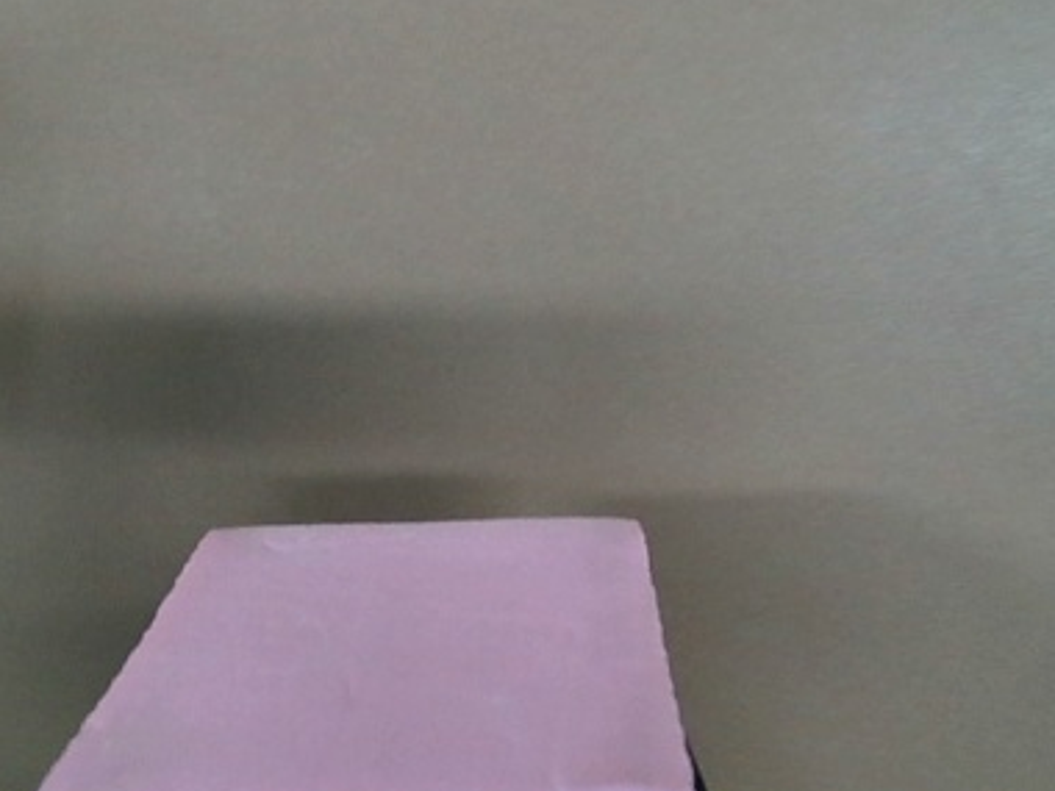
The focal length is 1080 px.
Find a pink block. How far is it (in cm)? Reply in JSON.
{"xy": [381, 711], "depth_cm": 11.3}
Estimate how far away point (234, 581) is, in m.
0.14
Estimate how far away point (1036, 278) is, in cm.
20.7
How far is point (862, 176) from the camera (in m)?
0.21
